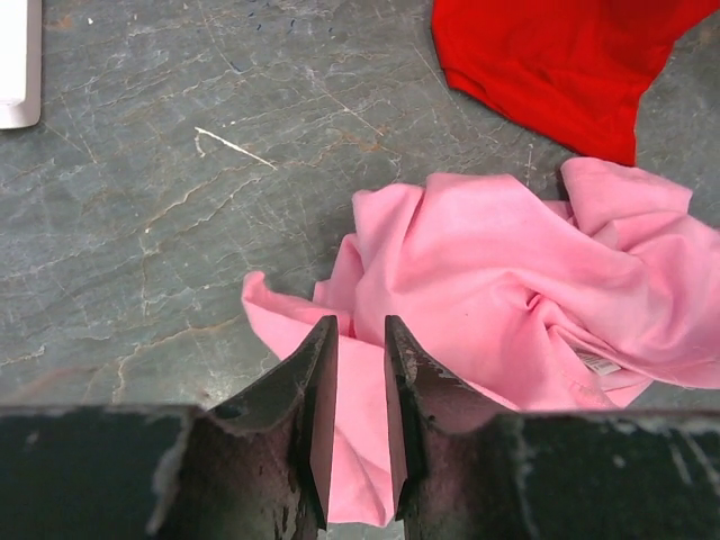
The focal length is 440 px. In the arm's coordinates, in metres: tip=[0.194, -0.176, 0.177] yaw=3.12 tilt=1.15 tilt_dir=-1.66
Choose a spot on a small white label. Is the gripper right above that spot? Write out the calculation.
Small white label: pixel (596, 362)
Where the gripper would land: (325, 359)
Error right in the picture ≈ 0.177 m
Error up in the picture ≈ -0.005 m
Picture right, in the arm's axes = (cos(yaw), sin(yaw)) = (cos(3.12), sin(3.12)) = (-1.000, 0.022)
Picture up, in the arm's axes = (-sin(yaw), cos(yaw)) = (-0.022, -1.000)
Move = error right × picture right + error up × picture up = 0.177 × (-1.000, 0.022) + (-0.005) × (-0.022, -1.000) = (-0.177, 0.009) m
Goal = tip + move = (0.194, -0.176) + (-0.177, 0.009) = (0.017, -0.167) m
Length of the move = √((-0.177)² + 0.009²) = 0.177 m
Lined up (within 0.02 m)? 0.177 ≥ 0.02, so no
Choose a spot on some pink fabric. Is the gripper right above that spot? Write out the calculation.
Pink fabric: pixel (506, 280)
Where the gripper would land: (325, 359)
Error right in the picture ≈ 0.102 m
Error up in the picture ≈ 0.041 m
Picture right, in the arm's axes = (cos(yaw), sin(yaw)) = (cos(3.12), sin(3.12)) = (-1.000, 0.022)
Picture up, in the arm's axes = (-sin(yaw), cos(yaw)) = (-0.022, -1.000)
Move = error right × picture right + error up × picture up = 0.102 × (-1.000, 0.022) + 0.041 × (-0.022, -1.000) = (-0.103, -0.039) m
Goal = tip + move = (0.194, -0.176) + (-0.103, -0.039) = (0.091, -0.215) m
Length of the move = √((-0.103)² + (-0.039)²) = 0.110 m
Lined up (within 0.02 m)? 0.110 ≥ 0.02, so no
